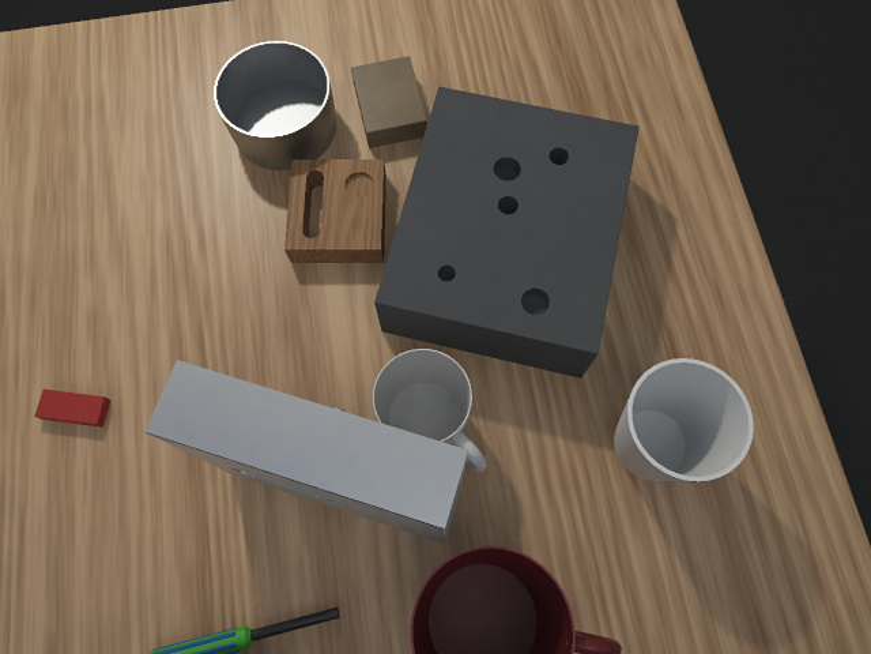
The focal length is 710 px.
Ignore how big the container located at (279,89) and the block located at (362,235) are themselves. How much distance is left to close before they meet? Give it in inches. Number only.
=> 0.2
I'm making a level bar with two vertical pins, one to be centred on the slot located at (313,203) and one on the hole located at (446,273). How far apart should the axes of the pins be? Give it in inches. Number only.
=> 5.7
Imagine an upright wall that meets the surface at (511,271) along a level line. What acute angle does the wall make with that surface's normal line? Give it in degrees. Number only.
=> 0
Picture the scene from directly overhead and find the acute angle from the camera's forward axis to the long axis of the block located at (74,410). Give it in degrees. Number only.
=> 81
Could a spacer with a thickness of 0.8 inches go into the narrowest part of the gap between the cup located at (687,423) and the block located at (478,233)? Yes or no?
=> Yes.
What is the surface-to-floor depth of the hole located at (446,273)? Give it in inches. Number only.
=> 0.5
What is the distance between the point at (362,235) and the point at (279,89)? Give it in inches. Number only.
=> 7.5
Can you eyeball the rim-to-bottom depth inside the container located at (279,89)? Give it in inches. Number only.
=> 1.9
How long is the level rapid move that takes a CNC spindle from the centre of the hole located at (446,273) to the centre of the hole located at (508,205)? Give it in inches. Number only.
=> 3.0
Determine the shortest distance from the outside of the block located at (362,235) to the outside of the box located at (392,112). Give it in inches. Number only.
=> 1.1
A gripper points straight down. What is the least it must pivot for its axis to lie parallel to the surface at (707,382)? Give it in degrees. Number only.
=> 8
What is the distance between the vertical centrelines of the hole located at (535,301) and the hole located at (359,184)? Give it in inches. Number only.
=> 7.6
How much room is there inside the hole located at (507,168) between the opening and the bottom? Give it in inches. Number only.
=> 0.7
